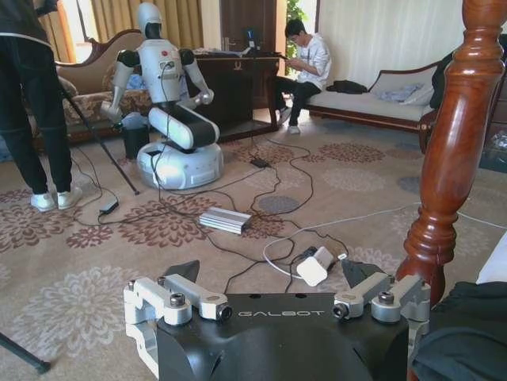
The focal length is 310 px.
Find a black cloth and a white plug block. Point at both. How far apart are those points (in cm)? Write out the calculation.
Black cloth: pixel (27, 61), depth ≈ 144.8 cm
White plug block: pixel (312, 269), depth ≈ 122.3 cm
Gap in the image plane ≈ 158.2 cm
Depth gap = 144.8 - 122.3 = 22.5 cm
Straight-line distance = √(gap in the image plane² + depth gap²) = √(158.2² + 22.5²) = 159.8 cm
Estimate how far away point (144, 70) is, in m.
2.011
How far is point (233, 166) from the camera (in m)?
2.491
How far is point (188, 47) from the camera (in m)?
4.798
